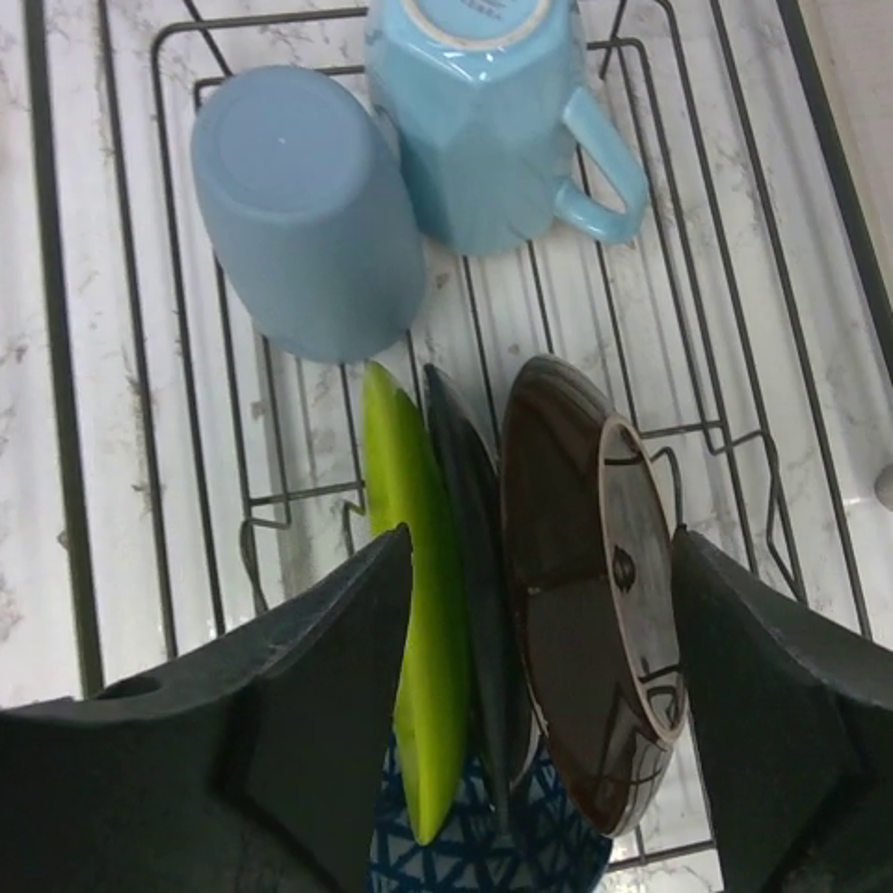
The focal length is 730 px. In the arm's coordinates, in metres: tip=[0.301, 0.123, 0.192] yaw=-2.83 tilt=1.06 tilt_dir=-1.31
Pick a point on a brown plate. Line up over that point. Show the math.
Brown plate: pixel (590, 596)
Where the gripper would land: (527, 560)
Offset right in the image ~ 0.017 m
Offset up in the image ~ -0.010 m
Image right, in the arm's axes = (cos(yaw), sin(yaw)) = (cos(-2.83), sin(-2.83)) = (-0.952, -0.307)
Image up, in the arm's axes = (-sin(yaw), cos(yaw)) = (0.307, -0.952)
Move = offset right * image right + offset up * image up = 0.017 * (-0.952, -0.307) + (-0.010) * (0.307, -0.952) = (-0.019, 0.004) m
Goal = tip + move = (0.301, 0.123) + (-0.019, 0.004) = (0.282, 0.127) m
Length of the move = sqrt((-0.019)**2 + 0.004**2) = 0.019 m
Lined up to begin with (within 0.02 m)? 0.019 < 0.02, so yes
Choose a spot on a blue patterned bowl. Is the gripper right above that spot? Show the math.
Blue patterned bowl: pixel (488, 858)
Where the gripper would land: (527, 560)
Offset right in the image ~ -0.011 m
Offset up in the image ~ -0.098 m
Image right, in the arm's axes = (cos(yaw), sin(yaw)) = (cos(-2.83), sin(-2.83)) = (-0.952, -0.307)
Image up, in the arm's axes = (-sin(yaw), cos(yaw)) = (0.307, -0.952)
Move = offset right * image right + offset up * image up = -0.011 * (-0.952, -0.307) + (-0.098) * (0.307, -0.952) = (-0.020, 0.097) m
Goal = tip + move = (0.301, 0.123) + (-0.020, 0.097) = (0.281, 0.220) m
Length of the move = sqrt((-0.020)**2 + 0.097**2) = 0.099 m
Lined up (within 0.02 m)? 0.099 >= 0.02, so no
